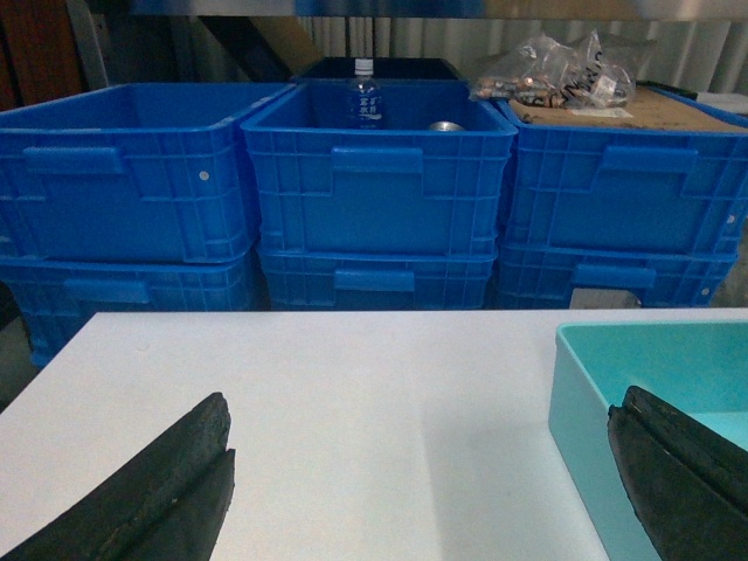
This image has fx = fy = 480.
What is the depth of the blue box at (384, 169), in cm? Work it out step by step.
Physical span ~ 29.0 cm
Endpoints: (255, 168), (502, 170)
Span in the image = sqrt((502 - 255)**2 + (170 - 168)**2) = 247 px
Depth = focal length * physical span / span in the image = 480 * 29.0 / 247 = 56.4 cm
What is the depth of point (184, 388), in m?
0.470
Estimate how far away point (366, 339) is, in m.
0.539
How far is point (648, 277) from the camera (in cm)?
63.1
